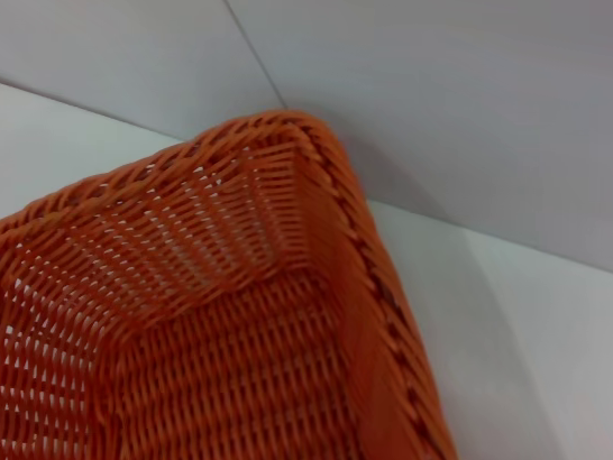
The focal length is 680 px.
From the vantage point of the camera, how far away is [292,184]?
34.5 cm

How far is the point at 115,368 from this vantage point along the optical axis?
391mm

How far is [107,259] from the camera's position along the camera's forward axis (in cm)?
36.8

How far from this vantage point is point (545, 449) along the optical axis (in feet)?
1.038

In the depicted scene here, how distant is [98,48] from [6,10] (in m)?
0.073

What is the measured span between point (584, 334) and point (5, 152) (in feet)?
1.413

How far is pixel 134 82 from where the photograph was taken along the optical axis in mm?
407

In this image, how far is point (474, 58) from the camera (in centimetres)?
23.5

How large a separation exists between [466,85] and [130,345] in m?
0.247

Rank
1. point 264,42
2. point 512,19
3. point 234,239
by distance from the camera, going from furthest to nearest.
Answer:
point 234,239
point 264,42
point 512,19

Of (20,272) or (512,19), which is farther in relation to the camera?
(20,272)

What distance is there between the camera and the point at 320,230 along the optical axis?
350 mm

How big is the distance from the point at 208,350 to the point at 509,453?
0.165 meters

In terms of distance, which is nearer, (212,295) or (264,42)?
(264,42)

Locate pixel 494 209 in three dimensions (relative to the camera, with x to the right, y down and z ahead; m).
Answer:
(0.091, -0.010, 0.329)

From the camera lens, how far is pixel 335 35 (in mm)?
260

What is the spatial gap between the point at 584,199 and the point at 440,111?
7.2 cm

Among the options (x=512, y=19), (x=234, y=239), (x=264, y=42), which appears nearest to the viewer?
(x=512, y=19)

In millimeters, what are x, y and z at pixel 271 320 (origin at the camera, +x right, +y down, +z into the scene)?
(-20, 51, 380)

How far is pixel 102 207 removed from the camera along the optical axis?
33.9 cm

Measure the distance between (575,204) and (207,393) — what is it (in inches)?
8.16

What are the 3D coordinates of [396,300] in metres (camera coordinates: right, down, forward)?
(0.036, 0.028, 0.269)

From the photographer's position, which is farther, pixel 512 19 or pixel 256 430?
pixel 256 430
